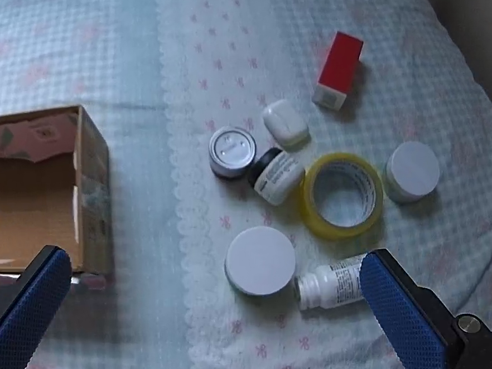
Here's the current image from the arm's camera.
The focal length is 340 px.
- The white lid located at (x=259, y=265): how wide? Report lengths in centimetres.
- 6.9 cm
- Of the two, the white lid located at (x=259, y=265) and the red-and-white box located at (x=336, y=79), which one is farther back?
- the red-and-white box
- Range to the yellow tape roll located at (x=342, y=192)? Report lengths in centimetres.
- 40.0 cm
